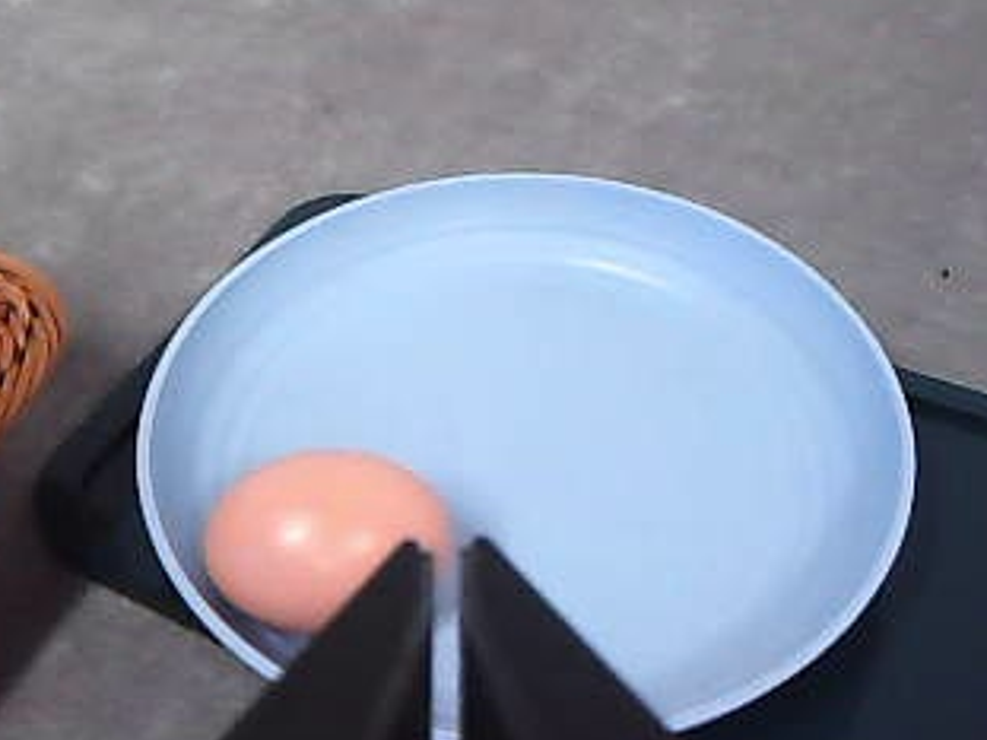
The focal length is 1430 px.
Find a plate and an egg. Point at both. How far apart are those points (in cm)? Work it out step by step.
Plate: pixel (636, 392), depth ≈ 41.1 cm
Egg: pixel (303, 528), depth ≈ 33.3 cm
Gap across the image ≈ 9.1 cm
Depth gap = 41.1 - 33.3 = 7.8 cm
Straight-line distance = √(gap across the image² + depth gap²) = √(9.1² + 7.8²) = 12.0 cm
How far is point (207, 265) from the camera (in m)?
0.474
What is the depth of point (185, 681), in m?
0.355
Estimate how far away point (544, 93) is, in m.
0.545
